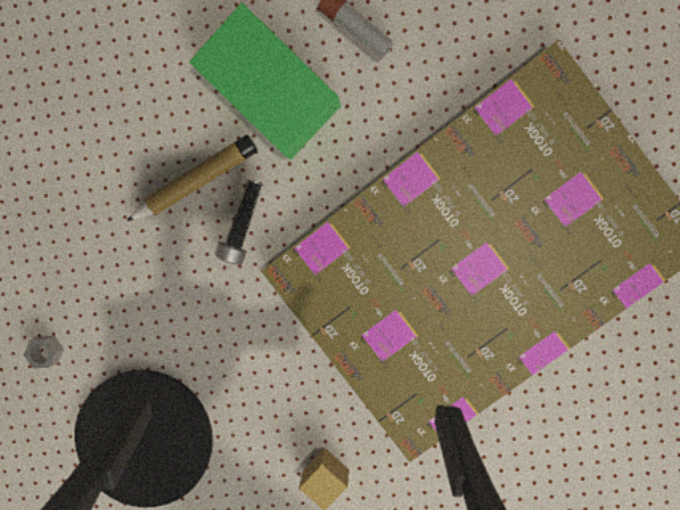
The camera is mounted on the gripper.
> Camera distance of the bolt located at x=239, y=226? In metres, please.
0.305 metres
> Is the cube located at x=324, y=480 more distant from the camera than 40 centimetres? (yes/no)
no
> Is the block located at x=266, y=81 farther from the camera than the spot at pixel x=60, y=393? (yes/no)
no
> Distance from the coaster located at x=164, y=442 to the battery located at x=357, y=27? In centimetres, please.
30.0 centimetres
